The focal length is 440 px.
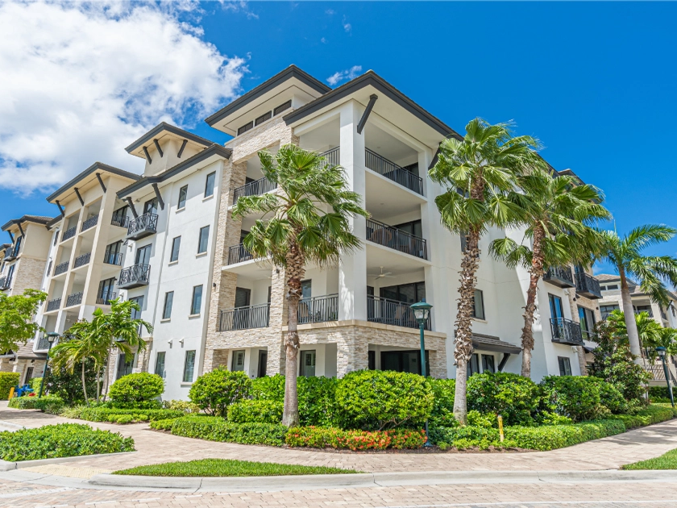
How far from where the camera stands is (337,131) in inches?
824

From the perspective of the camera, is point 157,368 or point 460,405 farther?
point 157,368

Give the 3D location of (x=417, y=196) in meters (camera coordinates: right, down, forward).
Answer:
(3.72, -2.73, 20.63)

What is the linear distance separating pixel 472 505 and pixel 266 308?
1457 cm

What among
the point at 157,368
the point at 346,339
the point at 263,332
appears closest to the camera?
the point at 346,339

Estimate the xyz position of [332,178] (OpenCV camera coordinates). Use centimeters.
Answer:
(-21, -268, 1552)

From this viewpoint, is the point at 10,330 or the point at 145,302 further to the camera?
the point at 145,302

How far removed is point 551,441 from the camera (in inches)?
509

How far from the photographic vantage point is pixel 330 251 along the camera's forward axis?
15371mm

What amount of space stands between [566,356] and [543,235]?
426 inches

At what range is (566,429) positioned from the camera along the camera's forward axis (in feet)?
45.6

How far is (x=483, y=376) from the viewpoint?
15226mm

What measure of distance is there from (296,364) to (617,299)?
128 ft

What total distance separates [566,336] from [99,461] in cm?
2270

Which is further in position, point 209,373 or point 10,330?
point 10,330

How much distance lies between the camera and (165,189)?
93.3ft

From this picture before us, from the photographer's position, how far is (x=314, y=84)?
23.0 metres

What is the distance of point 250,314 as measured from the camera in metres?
21.1

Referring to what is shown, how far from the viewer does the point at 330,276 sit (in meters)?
20.2

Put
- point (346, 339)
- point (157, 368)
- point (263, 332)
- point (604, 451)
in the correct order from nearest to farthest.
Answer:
point (604, 451)
point (346, 339)
point (263, 332)
point (157, 368)

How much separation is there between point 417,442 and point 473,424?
2446 millimetres

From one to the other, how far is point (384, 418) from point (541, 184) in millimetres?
10974

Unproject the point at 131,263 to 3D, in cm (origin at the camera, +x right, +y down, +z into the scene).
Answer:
(-1377, 60, 2937)
